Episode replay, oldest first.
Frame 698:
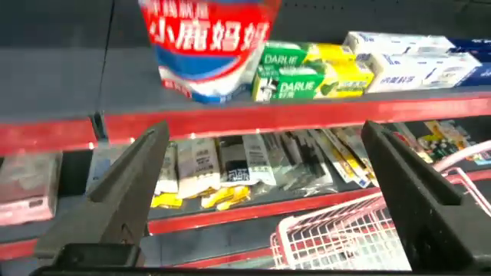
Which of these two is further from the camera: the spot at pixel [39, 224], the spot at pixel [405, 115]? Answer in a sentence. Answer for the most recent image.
It's the spot at pixel [39, 224].
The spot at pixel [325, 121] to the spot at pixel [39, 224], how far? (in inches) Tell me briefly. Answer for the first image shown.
About 27.0 inches.
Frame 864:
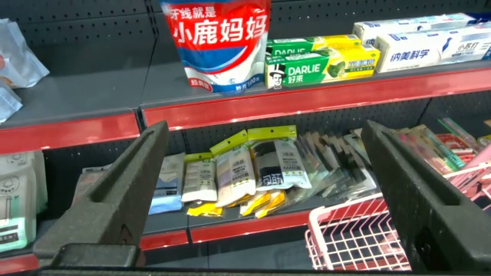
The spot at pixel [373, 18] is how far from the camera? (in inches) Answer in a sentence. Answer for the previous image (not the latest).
It's about 24.6 inches away.
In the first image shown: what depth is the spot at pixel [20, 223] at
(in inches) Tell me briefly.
Estimated at 23.4 inches.
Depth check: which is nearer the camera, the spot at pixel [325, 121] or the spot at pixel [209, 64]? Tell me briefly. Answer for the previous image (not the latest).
The spot at pixel [209, 64], it seems.
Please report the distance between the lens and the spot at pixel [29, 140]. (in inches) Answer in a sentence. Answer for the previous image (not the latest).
The spot at pixel [29, 140] sits about 12.0 inches away.
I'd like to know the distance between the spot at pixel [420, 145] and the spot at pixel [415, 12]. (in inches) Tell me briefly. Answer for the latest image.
Close to 19.4 inches.
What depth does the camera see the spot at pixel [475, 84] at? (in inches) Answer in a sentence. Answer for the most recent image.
The depth is 18.1 inches.
